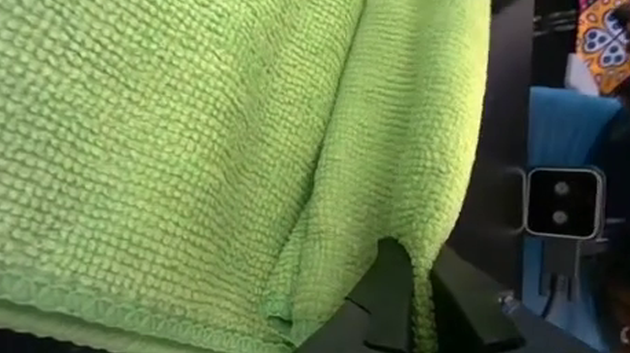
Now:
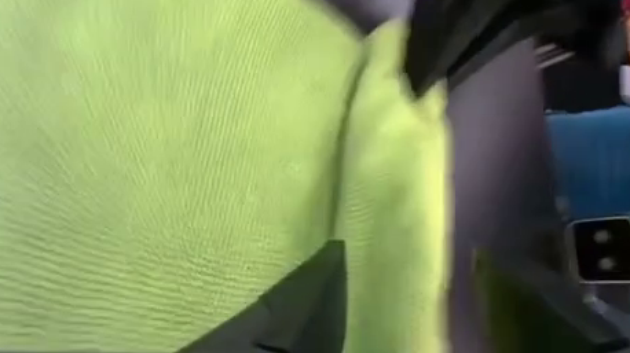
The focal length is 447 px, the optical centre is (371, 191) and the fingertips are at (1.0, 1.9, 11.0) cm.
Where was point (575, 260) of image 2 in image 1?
[527, 210]
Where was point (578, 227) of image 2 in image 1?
[537, 175]
